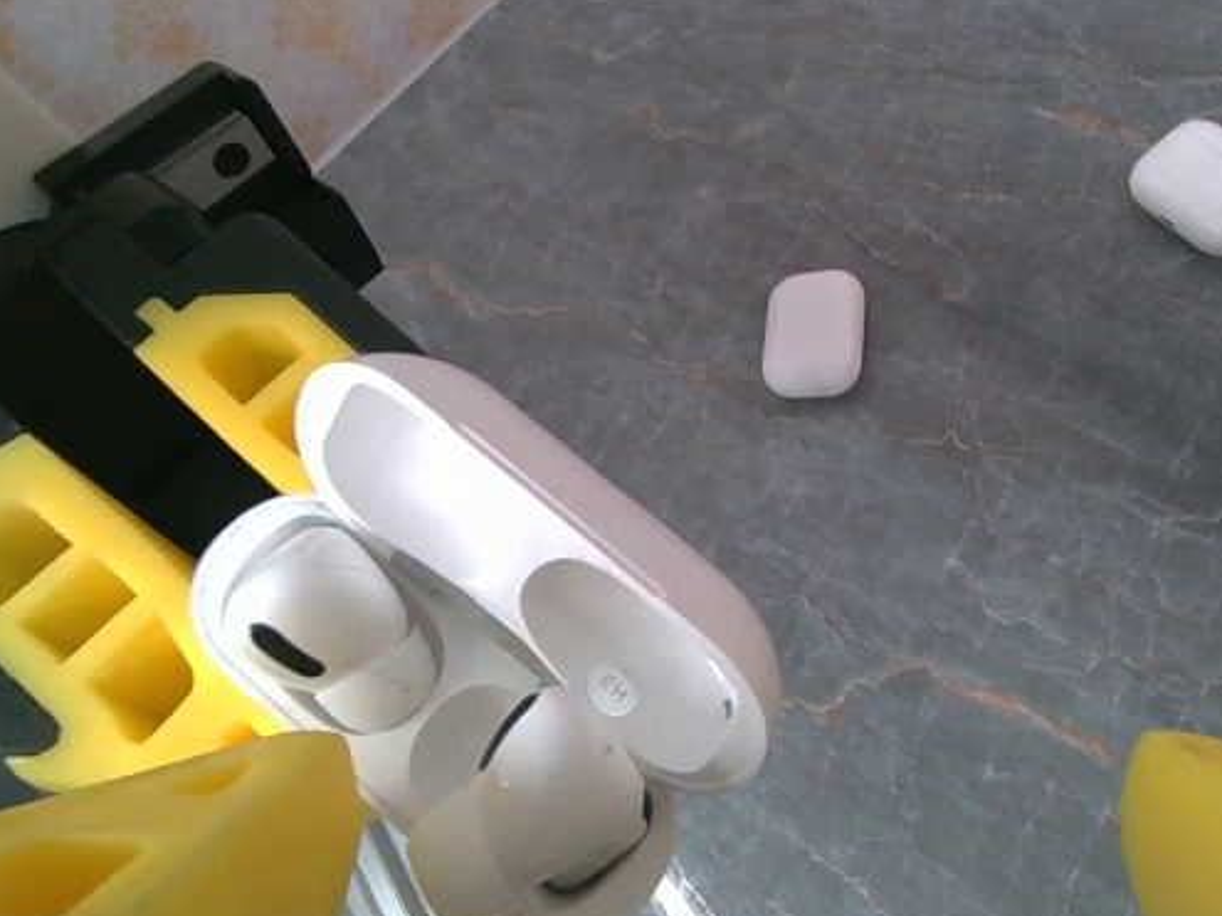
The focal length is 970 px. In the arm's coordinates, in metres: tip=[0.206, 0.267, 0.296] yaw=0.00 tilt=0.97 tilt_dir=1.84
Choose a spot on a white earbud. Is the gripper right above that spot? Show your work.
White earbud: pixel (317, 618)
Where the gripper would land: (739, 774)
Error right in the image ≈ -0.036 m
Error up in the image ≈ 0.013 m
Image right, in the arm's axes = (cos(yaw), sin(yaw)) = (cos(0.00), sin(0.00)) = (1.000, 0.000)
Image up, in the arm's axes = (-sin(yaw), cos(yaw)) = (0.000, 1.000)
Move = error right × image right + error up × image up = -0.036 × (1.000, 0.000) + 0.013 × (0.000, 1.000) = (-0.036, 0.013) m
Goal = tip + move = (0.206, 0.267) + (-0.036, 0.013) = (0.170, 0.280) m
Distance to move = √((-0.036)² + 0.013²) = 0.038 m
Lined up (within 0.02 m)? 0.038 ≥ 0.02, so no
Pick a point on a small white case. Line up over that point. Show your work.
Small white case: pixel (1205, 183)
Where the gripper would land: (739, 774)
Error right in the image ≈ 0.102 m
Error up in the image ≈ 0.243 m
Image right, in the arm's axes = (cos(yaw), sin(yaw)) = (cos(0.00), sin(0.00)) = (1.000, 0.000)
Image up, in the arm's axes = (-sin(yaw), cos(yaw)) = (0.000, 1.000)
Move = error right × image right + error up × image up = 0.102 × (1.000, 0.000) + 0.243 × (0.000, 1.000) = (0.102, 0.243) m
Goal = tip + move = (0.206, 0.267) + (0.102, 0.243) = (0.308, 0.510) m
Distance to move = √(0.102² + 0.243²) = 0.264 m
Lined up before the move (within 0.02 m)? 0.264 ≥ 0.02, so no
